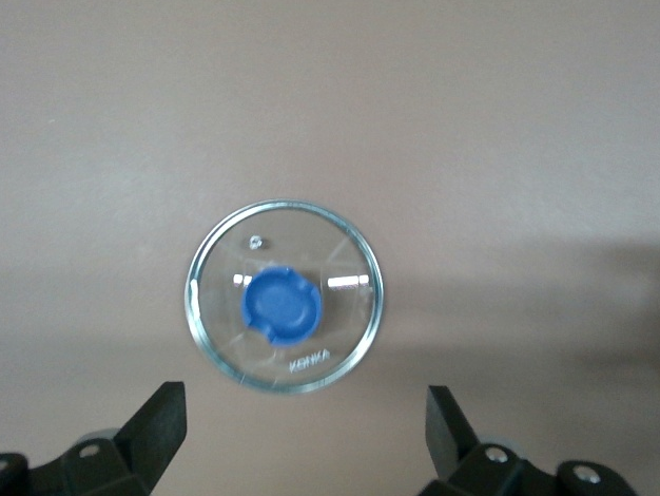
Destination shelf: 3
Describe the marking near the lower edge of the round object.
Pale raised lettering
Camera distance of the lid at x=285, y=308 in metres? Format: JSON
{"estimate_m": 0.315}
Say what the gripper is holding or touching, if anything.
The gripper isn't holding or touching anything.
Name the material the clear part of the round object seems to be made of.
It seems to be made of clear glass.
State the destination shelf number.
Shelf 3
